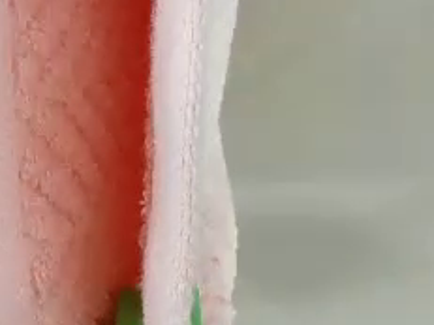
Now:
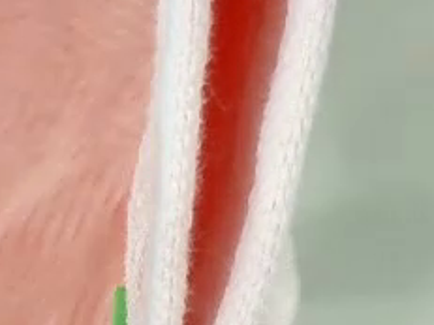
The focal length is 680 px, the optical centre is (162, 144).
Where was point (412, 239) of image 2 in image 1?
[257, 235]
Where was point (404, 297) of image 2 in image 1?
[255, 295]
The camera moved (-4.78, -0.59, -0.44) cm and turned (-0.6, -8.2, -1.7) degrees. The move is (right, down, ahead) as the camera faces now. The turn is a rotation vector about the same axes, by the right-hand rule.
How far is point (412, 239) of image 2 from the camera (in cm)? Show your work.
Match in image 1: (257, 235)
Lens distortion: too large to triangulate
Depth: about 47.1 cm
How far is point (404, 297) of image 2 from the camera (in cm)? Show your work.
Match in image 1: (255, 295)
Lens distortion: too large to triangulate
Depth: about 48.5 cm
